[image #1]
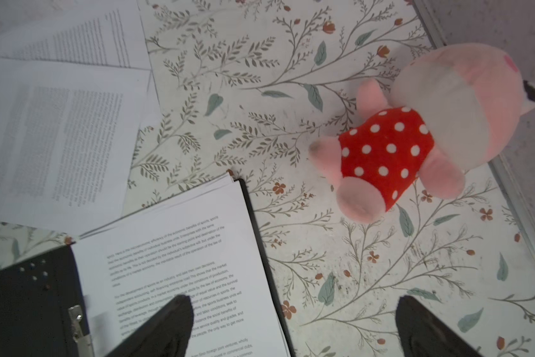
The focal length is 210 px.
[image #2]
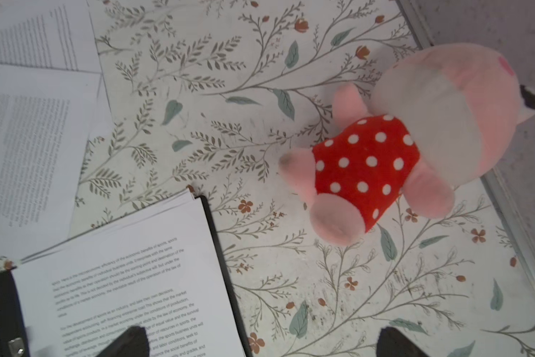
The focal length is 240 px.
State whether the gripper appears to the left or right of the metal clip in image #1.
right

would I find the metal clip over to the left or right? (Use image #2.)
left

